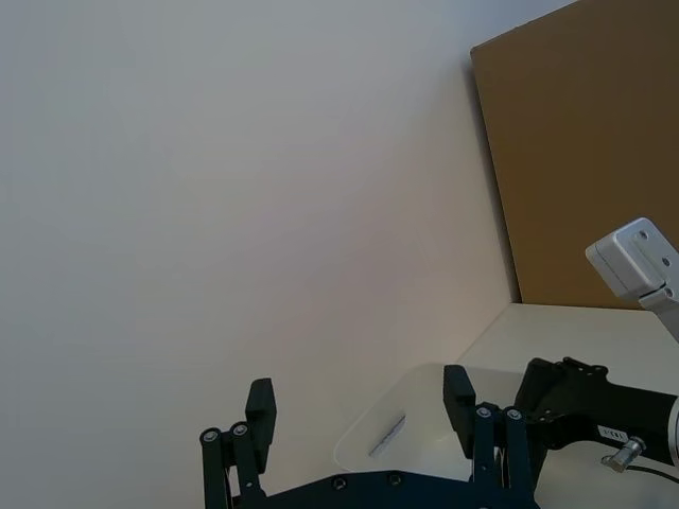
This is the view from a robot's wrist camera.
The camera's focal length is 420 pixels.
What's the depth of the spot at pixel [405, 341] in this frame? Report lengths in m. Roughly is fine.
=> 0.66 m
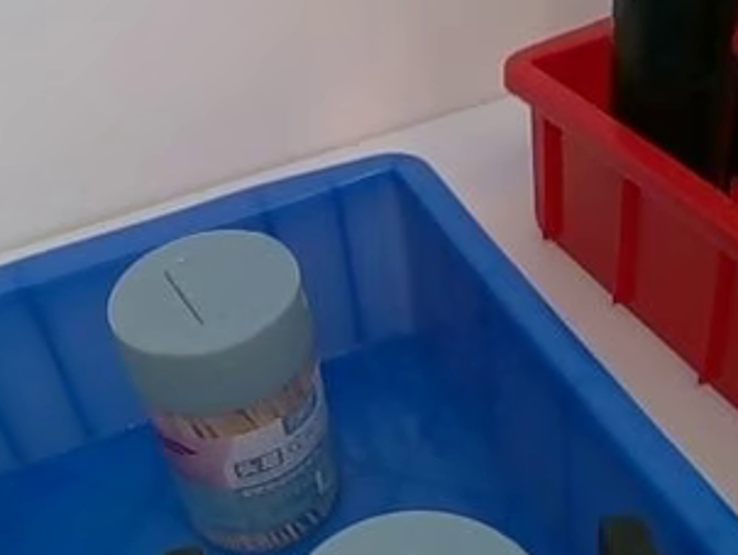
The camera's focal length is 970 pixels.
What's the depth of the spot at pixel [624, 77] in this frame? Report lengths in m. Roughly is fine.
=> 0.31 m
